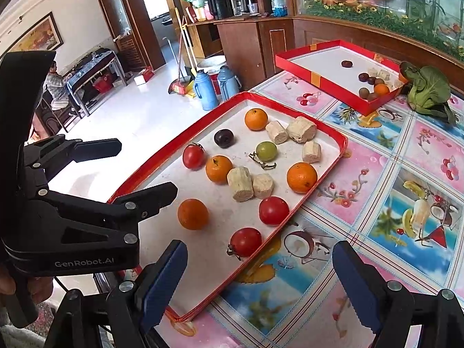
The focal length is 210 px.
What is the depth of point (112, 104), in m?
2.404
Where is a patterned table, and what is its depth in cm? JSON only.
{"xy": [408, 162], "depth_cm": 26.0}
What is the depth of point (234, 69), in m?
1.601
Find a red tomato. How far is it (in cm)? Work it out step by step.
Location: (246, 242)
Edge pixels: (233, 233), (253, 252)
Apparent size = √((253 - 233)² + (252 - 233)²) = 28 px
Real size ≈ 2.8 cm
Depth = focal length · real size / apparent size = 210 · 2.8 / 28 = 21.0 cm
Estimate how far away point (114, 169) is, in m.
1.540
